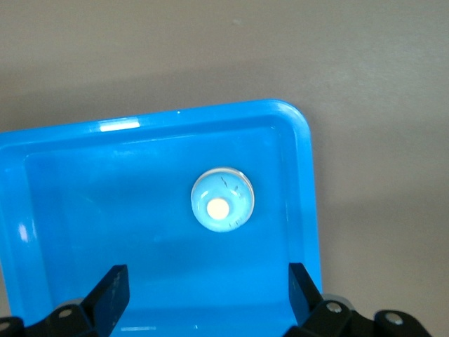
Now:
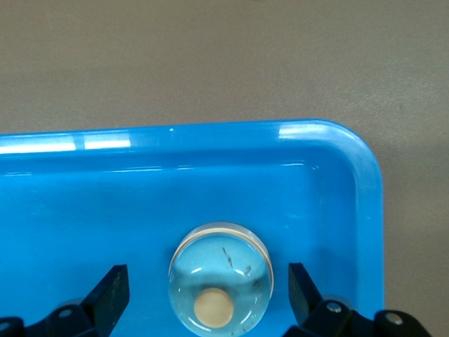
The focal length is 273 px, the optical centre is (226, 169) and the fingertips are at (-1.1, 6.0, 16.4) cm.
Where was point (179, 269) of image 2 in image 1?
[197, 190]
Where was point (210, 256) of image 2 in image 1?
[214, 182]
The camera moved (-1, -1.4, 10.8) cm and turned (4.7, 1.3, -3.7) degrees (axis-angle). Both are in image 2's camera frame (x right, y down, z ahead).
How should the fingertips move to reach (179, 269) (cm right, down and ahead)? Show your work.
Same point in image 1: (197, 190)
Lens distortion: small
Without the rotation = (197, 190) rotated by (-4.7, -1.3, 3.7) degrees = (188, 211)
Disparity in y = 211 − 269 = -58 px
Pixels from centre = 211 − 169 = 42 px
Depth = (focal length × move down − pixels from centre × move ahead) ÷ disparity = (273 × (-1.4) − 42 × 10.8) ÷ (-58) = (-382.2 − 453.6) ÷ (-58) = -835.8 ÷ (-58) = 14.4 cm
Right of the camera = (x − centre x) × depth ÷ focal length = (179 − 226) × 14.4 ÷ 273 = -2.5 cm
Down from the camera = (y − centre y) × depth ÷ focal length = (269 − 169) × 14.4 ÷ 273 = 5.3 cm
Offset = (right, down, depth) − fingertips = (-2.5, 5.3, 14.4) − (-1.1, 6.0, 16.4) = (-1.4, -0.7, -2.0) cm
If I closed now, would that point be between the fingertips? yes
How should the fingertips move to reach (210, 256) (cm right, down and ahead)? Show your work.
Same point in image 1: (214, 182)
Lens distortion: small
Without the rotation = (214, 182) rotated by (-4.7, -1.3, 3.7) degrees = (206, 204)
Disparity in y = 204 − 256 = -52 px
Pixels from centre = 204 − 169 = 35 px
Depth = (focal length × move down − pixels from centre × move ahead) ÷ disparity = (273 × (-1.4) − 35 × 10.8) ÷ (-52) = (-382.2 − 378) ÷ (-52) = -760.2 ÷ (-52) = 14.6 cm
Right of the camera = (x − centre x) × depth ÷ focal length = (210 − 226) × 14.6 ÷ 273 = -0.9 cm
Down from the camera = (y − centre y) × depth ÷ focal length = (256 − 169) × 14.6 ÷ 273 = 4.7 cm
Offset = (right, down, depth) − fingertips = (-0.9, 4.7, 14.6) − (-1.1, 6.0, 16.4) = (0.2, -1.3, -1.8) cm
If I closed now, would that point be between the fingertips? maybe
